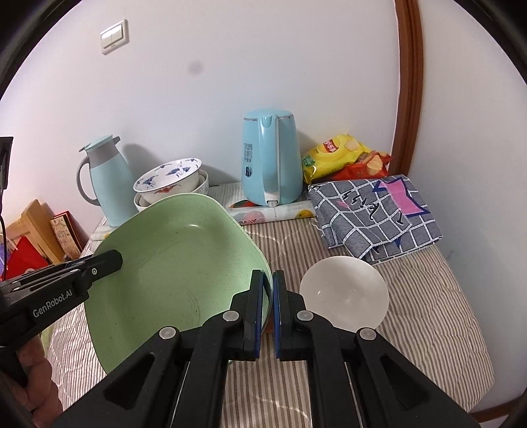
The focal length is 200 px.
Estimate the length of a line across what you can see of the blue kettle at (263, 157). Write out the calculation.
True size: about 12.9 cm
Opposite edges: (241, 157), (300, 157)
Size in pixels = 300 - 241 = 59 px
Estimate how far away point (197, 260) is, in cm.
15.2
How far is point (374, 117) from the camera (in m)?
0.489
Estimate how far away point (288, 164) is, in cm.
41.5
